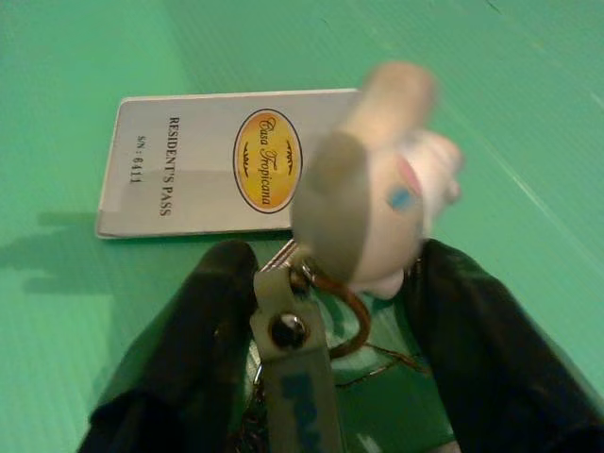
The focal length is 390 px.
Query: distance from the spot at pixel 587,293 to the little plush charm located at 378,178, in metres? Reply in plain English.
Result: distance from the spot at pixel 587,293 to the little plush charm located at 378,178 is roughly 0.086 m
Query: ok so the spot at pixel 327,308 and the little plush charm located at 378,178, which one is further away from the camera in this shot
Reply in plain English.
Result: Of the spot at pixel 327,308 and the little plush charm located at 378,178, the one farther from the camera is the spot at pixel 327,308.
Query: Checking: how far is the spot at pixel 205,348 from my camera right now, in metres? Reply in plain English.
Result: The depth of the spot at pixel 205,348 is 0.067 m.
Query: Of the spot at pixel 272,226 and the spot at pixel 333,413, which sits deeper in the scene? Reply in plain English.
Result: Looking at the spot at pixel 272,226 and the spot at pixel 333,413, the one further back is the spot at pixel 272,226.
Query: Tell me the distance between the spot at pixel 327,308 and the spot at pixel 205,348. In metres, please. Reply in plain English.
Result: The spot at pixel 327,308 and the spot at pixel 205,348 are 0.043 m apart.
